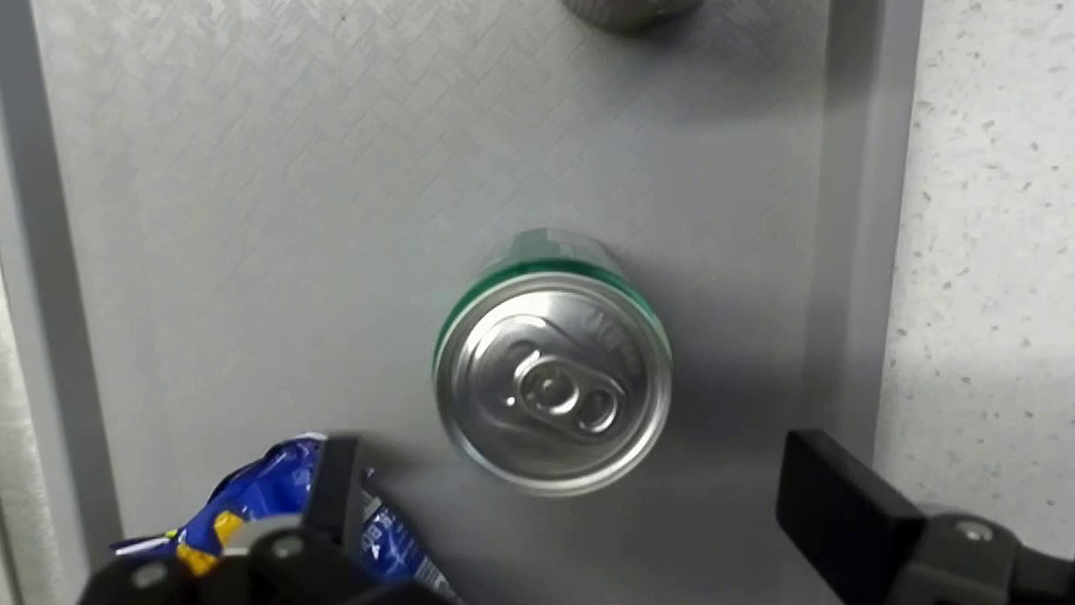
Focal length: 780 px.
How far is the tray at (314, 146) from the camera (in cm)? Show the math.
Physical size ≈ 28.3 cm
Edges: (88, 322), (886, 322)
Size in pixels = 886 − 88 = 798 px
Distance = focal length × physical size ÷ size in pixels = 780 × 28.3 ÷ 798 = 27.7 cm
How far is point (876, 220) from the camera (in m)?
0.240
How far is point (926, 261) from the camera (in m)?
0.258
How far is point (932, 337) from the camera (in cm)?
26.4
